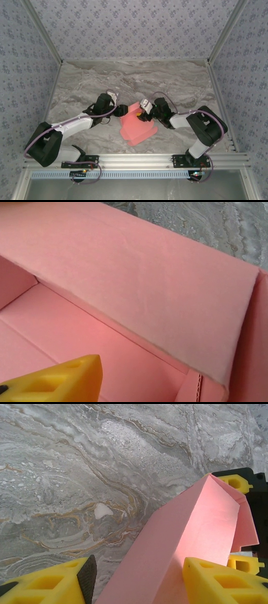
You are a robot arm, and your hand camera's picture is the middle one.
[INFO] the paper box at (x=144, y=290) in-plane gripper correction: 0 inches left, then 2 inches up
